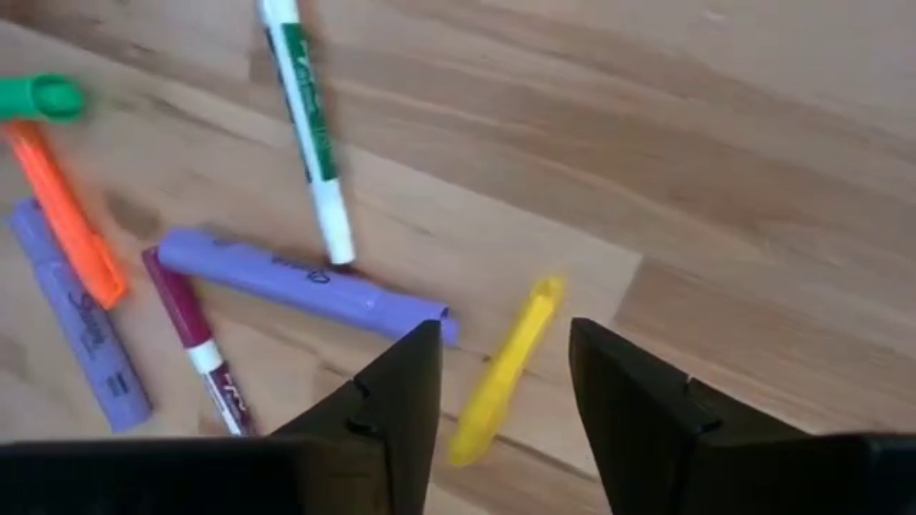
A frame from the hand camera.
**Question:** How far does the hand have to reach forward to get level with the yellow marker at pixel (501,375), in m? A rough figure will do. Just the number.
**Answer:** 0.04

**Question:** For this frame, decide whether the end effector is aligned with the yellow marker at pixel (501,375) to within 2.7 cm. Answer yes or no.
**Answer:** no

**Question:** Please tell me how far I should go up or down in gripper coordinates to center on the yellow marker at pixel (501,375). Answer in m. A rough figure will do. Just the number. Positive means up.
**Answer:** -0.04

